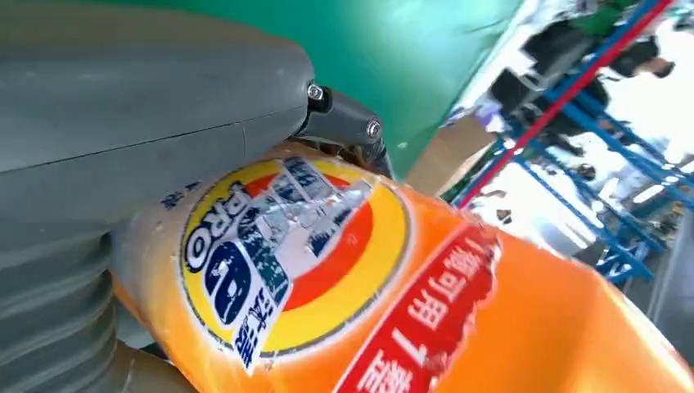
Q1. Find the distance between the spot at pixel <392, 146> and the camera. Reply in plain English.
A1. That's 0.853 metres.

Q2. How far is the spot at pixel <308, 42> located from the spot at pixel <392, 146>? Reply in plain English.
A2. Approximately 0.489 metres.

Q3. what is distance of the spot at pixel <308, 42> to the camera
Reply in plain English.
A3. It's 0.389 metres away.

